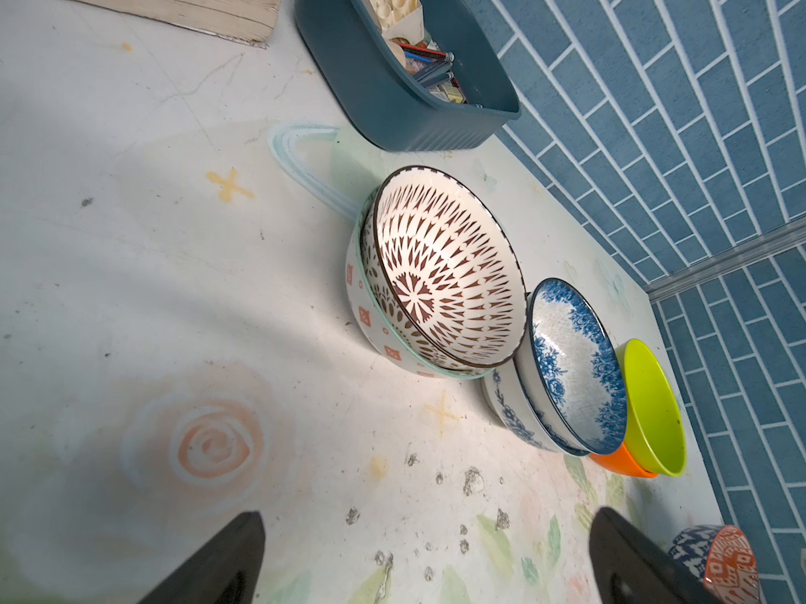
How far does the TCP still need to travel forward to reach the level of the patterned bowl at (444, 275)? 6.8 in
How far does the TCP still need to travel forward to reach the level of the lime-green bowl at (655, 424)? 7.4 in
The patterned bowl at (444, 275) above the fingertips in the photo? yes
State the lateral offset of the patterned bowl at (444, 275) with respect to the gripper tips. right 0.5 in
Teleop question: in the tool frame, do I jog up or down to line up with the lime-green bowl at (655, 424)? down
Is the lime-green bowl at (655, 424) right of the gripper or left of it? right
